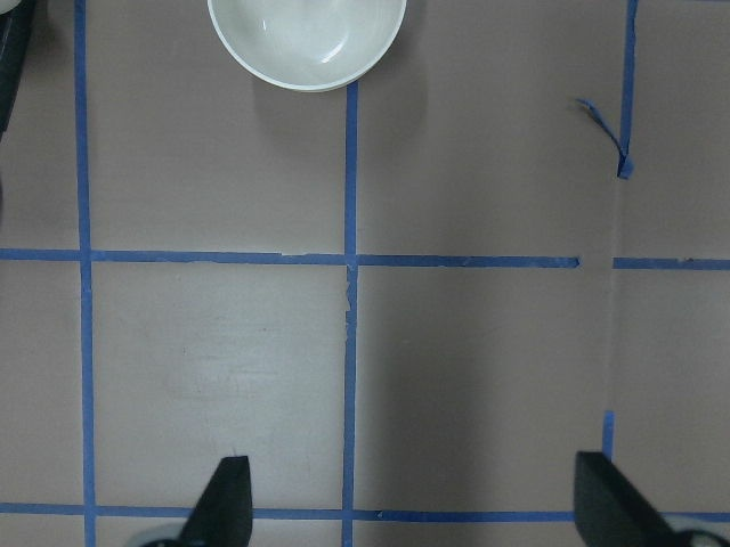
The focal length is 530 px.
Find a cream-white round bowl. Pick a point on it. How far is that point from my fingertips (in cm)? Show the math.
Where the fingertips would meet: pixel (409, 465), depth ≈ 16.0 cm
Cream-white round bowl: pixel (300, 45), depth ≈ 46.0 cm
Forward = object depth - fingertip depth = 46.0 - 16.0 = 30.0 cm
Right of the fingertips ≈ -7.1 cm
Down from the fingertips ≈ -25.8 cm
Total distance = sqrt(forward^2 + right^2 + down^2) = sqrt(30.0^2 + (-7.1)^2 + (-25.8)^2) = 40.2 cm
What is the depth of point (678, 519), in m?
0.501
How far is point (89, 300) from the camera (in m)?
0.482
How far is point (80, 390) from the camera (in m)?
0.488
